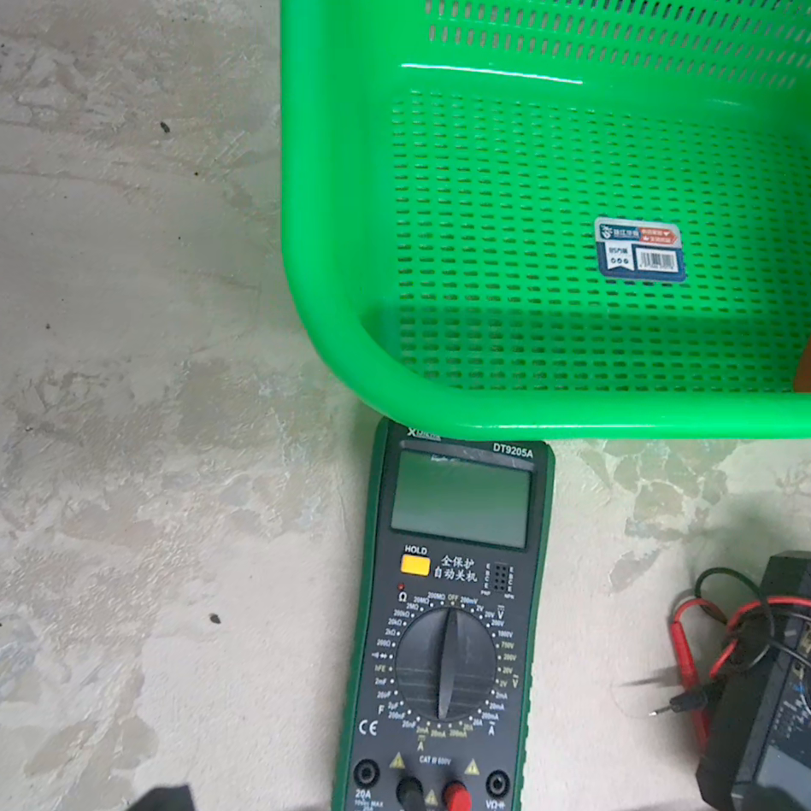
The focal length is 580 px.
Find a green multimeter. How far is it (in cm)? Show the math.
Location: (458, 496)
Edge pixels: (356, 626), (531, 647)
Span in the image = √((531 - 356)² + (647 - 626)²) = 176 px
True span ≈ 7.6 cm
Distance from the camera = focal length × true span / span in the image = 580 × 7.6 / 176 = 25.0 cm
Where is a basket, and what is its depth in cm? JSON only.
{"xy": [492, 119], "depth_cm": 32.7}
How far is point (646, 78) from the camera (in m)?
0.342
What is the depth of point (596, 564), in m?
0.291
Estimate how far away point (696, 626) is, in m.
0.296
